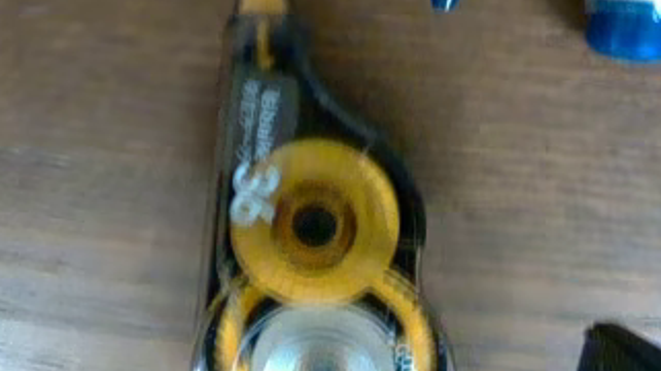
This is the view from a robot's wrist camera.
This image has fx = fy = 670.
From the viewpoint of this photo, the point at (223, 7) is 5 inches away.
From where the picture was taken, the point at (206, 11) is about 5 inches away.
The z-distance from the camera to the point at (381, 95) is 5 inches.
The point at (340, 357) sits 5 inches from the camera.
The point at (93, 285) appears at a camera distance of 5 inches.
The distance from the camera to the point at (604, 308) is 5 inches.
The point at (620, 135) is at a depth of 5 inches.
